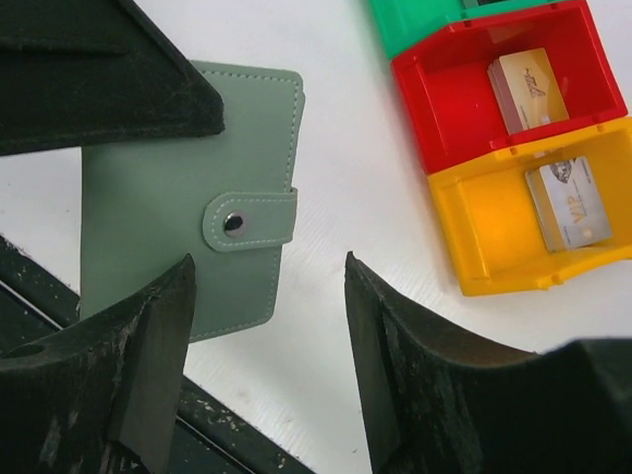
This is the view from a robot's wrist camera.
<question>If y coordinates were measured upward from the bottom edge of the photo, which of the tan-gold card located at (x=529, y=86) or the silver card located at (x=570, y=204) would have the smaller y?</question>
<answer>the silver card</answer>
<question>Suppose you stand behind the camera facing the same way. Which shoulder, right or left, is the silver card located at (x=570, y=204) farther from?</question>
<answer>left</answer>
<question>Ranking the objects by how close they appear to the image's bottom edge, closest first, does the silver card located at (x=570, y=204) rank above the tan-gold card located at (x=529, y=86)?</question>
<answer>yes</answer>
